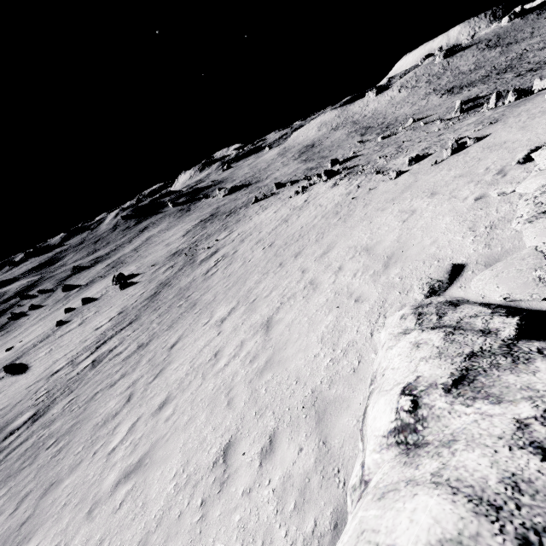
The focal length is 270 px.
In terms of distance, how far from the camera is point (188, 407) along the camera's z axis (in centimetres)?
782

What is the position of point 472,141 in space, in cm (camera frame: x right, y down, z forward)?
(847, -561, 1161)

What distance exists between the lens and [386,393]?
3.22m

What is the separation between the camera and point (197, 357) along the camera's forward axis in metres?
10.2

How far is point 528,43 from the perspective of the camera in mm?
64438

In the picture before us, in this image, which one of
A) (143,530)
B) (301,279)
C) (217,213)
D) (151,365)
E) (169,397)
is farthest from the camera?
(217,213)

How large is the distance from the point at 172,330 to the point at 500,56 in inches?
3843

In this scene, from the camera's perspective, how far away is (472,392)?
2584 mm

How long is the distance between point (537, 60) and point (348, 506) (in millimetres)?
78474

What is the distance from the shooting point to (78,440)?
9.80 metres

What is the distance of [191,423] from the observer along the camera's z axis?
23.4 ft

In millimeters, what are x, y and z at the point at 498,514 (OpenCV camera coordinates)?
(1292, 1379, 1562)

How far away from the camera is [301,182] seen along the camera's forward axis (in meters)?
44.4

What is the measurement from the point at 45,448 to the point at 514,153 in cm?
1927

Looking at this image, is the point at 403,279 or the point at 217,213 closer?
the point at 403,279

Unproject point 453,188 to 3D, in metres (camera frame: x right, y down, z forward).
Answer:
(5.82, -2.71, 8.81)

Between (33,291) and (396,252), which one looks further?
(33,291)

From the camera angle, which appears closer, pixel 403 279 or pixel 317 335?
pixel 403 279

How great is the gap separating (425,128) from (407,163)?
30384mm

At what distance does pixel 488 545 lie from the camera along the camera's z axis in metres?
1.43

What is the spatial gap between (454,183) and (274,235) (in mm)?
12261

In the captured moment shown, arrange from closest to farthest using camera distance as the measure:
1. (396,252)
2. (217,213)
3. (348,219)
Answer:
(396,252) < (348,219) < (217,213)

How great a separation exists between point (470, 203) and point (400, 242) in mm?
1952
